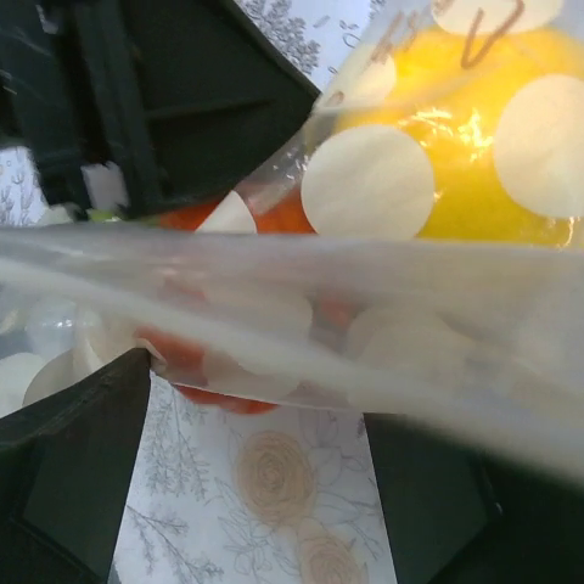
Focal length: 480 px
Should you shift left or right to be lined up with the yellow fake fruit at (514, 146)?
right
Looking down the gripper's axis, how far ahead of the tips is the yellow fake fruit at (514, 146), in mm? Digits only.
7
